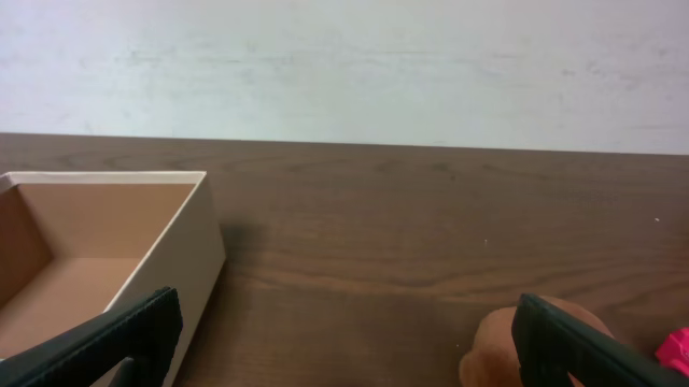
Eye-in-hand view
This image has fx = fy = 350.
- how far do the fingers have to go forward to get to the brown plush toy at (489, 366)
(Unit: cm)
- 7.6 cm in the pointing direction.
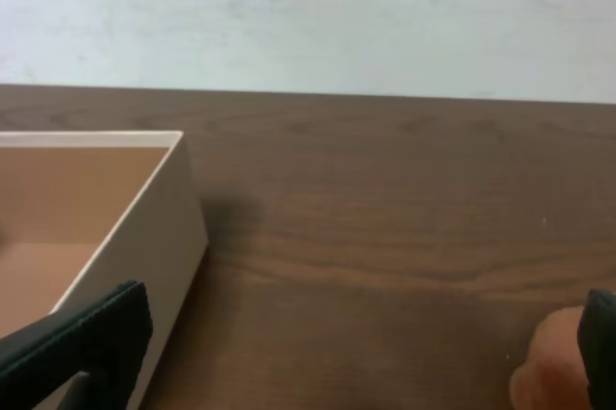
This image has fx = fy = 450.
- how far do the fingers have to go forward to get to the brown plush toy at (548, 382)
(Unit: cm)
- 7.9 cm in the pointing direction.
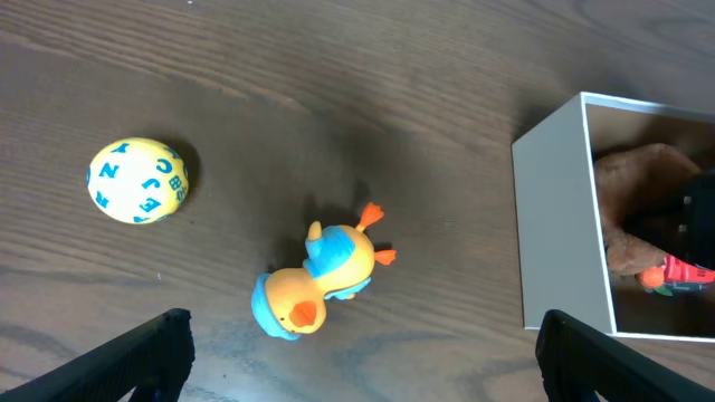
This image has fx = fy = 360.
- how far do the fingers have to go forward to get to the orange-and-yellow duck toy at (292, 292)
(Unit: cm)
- 13.2 cm in the pointing direction.
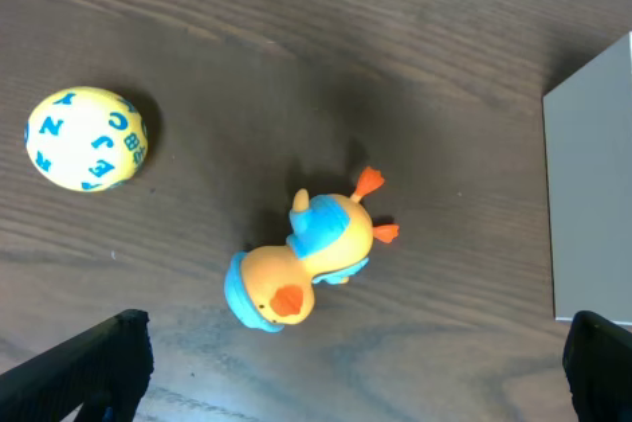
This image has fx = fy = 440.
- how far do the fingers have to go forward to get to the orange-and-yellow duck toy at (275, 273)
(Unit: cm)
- 13.5 cm in the pointing direction.
